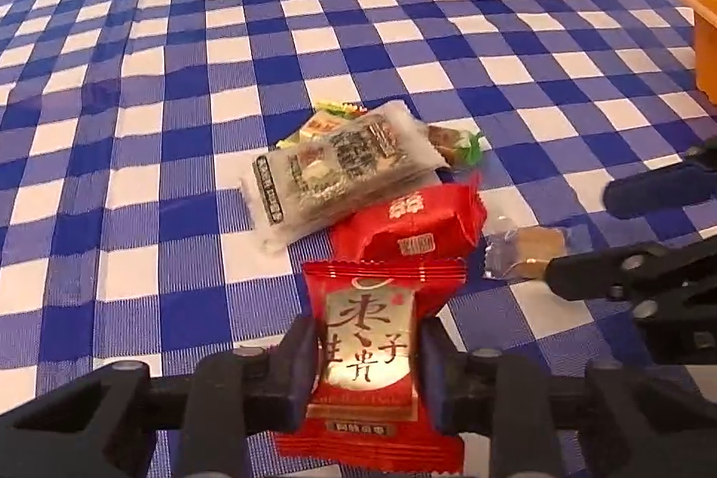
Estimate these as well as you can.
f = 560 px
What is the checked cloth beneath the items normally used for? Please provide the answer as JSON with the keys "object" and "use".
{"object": "checked tablecloth", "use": "covering and protecting a table"}
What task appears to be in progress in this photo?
The gripper appears to be picking up a wrapped snack from a small pile.
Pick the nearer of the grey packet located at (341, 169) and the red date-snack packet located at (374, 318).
red date-snack packet
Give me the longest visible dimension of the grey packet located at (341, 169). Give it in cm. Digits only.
9.0
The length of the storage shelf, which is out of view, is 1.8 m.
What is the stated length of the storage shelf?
The stated length of the storage shelf is 1.8 m.
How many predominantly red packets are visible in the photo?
Two red packets
